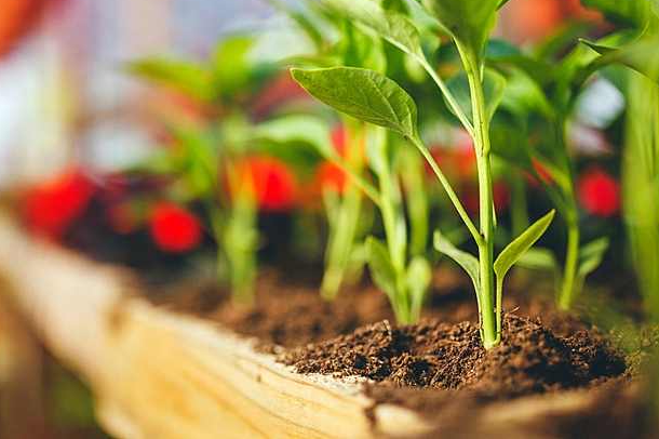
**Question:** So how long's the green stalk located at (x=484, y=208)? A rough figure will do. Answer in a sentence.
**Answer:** Measured end to end, the green stalk located at (x=484, y=208) is approximately 10 cm.

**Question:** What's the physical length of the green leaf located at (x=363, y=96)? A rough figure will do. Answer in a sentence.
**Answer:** End to end, the green leaf located at (x=363, y=96) spans about 5 cm.

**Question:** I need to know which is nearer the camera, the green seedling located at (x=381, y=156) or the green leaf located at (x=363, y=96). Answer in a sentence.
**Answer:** The green seedling located at (x=381, y=156) and the green leaf located at (x=363, y=96) differ in depth, and the closer of them is the green leaf.

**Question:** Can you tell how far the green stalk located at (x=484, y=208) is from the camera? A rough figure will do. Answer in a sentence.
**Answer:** The green stalk located at (x=484, y=208) lies at roughly 24 cm from the camera.

